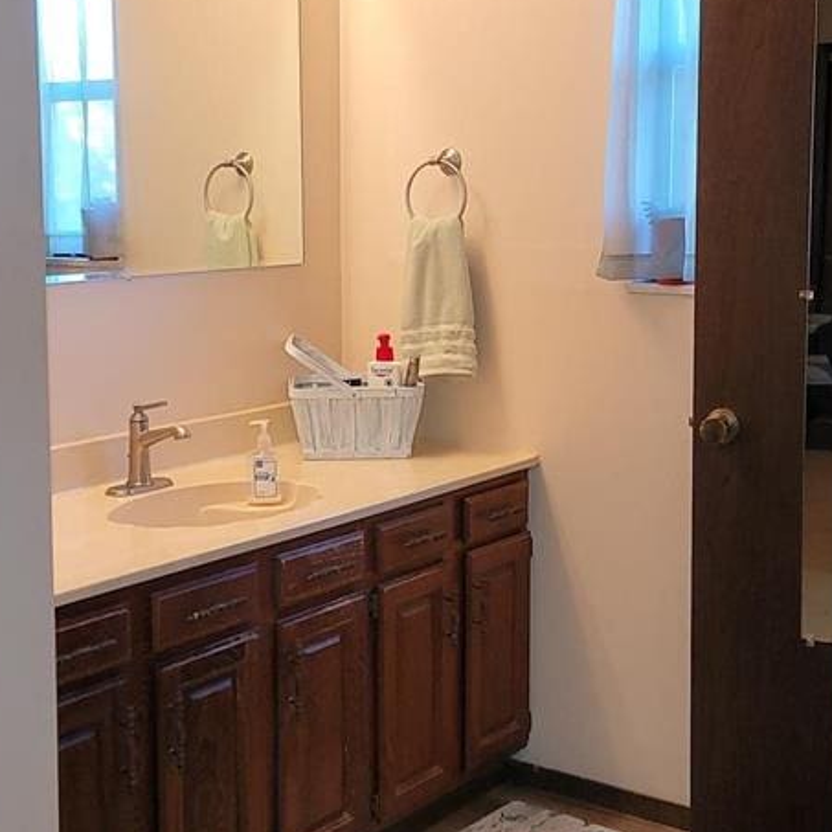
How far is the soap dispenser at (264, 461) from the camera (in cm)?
316.2
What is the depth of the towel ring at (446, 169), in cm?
361.7
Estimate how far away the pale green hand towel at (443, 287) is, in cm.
353.5
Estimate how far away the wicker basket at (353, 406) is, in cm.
349.2
